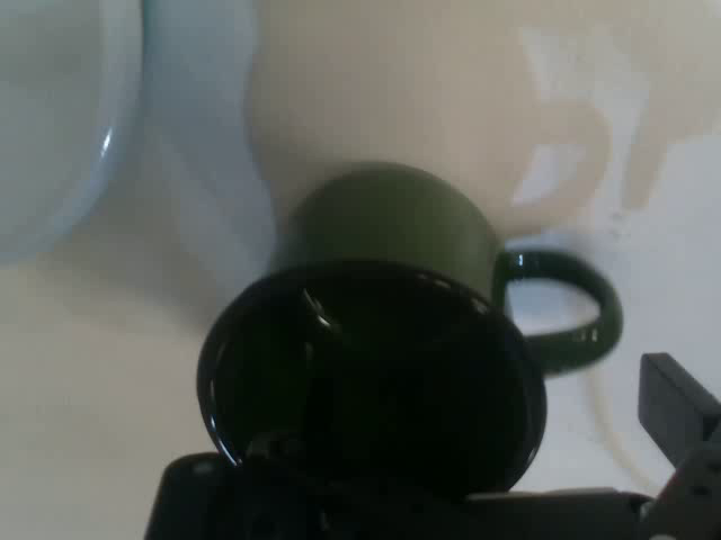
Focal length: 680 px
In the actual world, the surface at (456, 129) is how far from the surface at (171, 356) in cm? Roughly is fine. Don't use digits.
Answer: Fifteen centimetres.
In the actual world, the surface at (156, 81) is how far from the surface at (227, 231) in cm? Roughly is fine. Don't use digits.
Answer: Six centimetres.
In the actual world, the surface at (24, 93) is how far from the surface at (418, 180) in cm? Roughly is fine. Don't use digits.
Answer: Thirteen centimetres.
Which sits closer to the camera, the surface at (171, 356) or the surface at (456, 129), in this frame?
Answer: The surface at (456, 129).
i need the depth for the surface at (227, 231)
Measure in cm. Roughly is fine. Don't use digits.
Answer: Twenty-five centimetres.
